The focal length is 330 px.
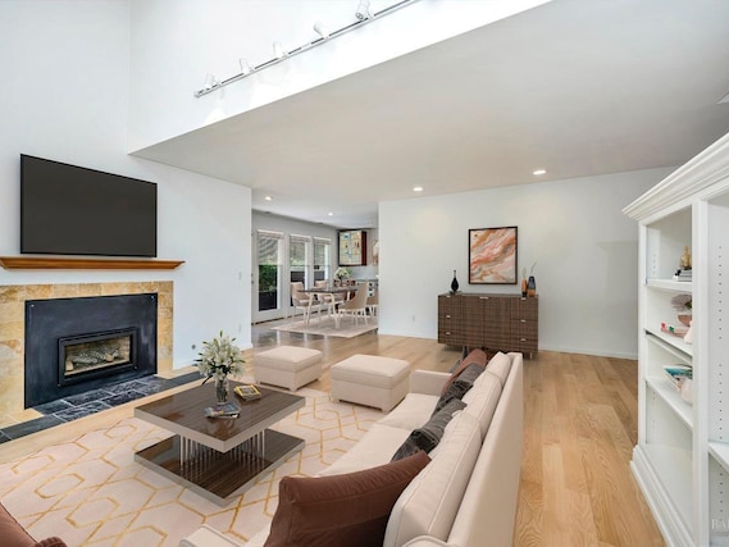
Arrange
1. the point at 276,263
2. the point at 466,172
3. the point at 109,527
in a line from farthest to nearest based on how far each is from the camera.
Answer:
the point at 276,263 > the point at 466,172 > the point at 109,527

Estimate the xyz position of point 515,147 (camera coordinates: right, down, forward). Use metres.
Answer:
(1.63, -1.36, 3.66)

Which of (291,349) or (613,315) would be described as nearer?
(291,349)

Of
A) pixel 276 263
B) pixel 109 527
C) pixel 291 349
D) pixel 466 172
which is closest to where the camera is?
pixel 109 527

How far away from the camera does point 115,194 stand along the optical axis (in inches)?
138

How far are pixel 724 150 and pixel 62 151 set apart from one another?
4.65 meters

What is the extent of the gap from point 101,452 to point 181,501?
36.7 inches

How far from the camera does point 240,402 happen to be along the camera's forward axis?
226cm

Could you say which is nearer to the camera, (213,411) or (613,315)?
(213,411)

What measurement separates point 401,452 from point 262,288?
7455mm

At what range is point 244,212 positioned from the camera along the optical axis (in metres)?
5.23

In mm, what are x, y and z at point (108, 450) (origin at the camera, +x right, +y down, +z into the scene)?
(-1826, 1256, 2299)

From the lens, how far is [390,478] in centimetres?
88

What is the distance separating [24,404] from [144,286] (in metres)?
1.49

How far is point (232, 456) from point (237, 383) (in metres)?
0.62

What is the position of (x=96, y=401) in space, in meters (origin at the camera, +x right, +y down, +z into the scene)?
(-2.62, 1.25, 3.15)

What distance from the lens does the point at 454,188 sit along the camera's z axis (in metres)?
5.50

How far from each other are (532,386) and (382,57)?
3.47 metres

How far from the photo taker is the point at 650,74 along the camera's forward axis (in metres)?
2.35

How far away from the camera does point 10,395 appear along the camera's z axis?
2850 millimetres

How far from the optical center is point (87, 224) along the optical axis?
3.28 meters

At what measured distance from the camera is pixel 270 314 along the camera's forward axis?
328 inches

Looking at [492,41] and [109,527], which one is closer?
[109,527]
